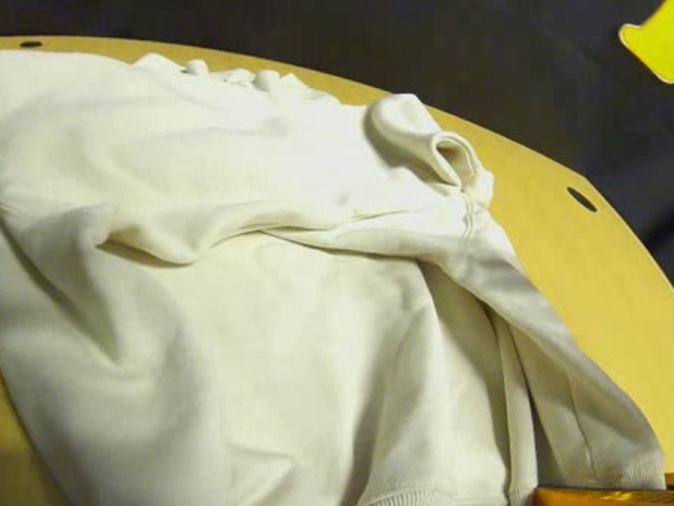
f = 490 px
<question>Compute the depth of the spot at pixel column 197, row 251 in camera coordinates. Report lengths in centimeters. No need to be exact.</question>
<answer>21 centimeters</answer>
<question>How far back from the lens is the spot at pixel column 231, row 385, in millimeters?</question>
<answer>167 millimeters</answer>
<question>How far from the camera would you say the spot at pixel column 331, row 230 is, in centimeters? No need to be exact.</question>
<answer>26 centimeters</answer>
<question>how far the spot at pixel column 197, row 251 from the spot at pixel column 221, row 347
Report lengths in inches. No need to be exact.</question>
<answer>2 inches</answer>
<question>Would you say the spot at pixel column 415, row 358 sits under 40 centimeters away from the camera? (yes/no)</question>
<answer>yes</answer>
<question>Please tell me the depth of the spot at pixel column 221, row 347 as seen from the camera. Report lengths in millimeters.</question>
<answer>180 millimeters</answer>
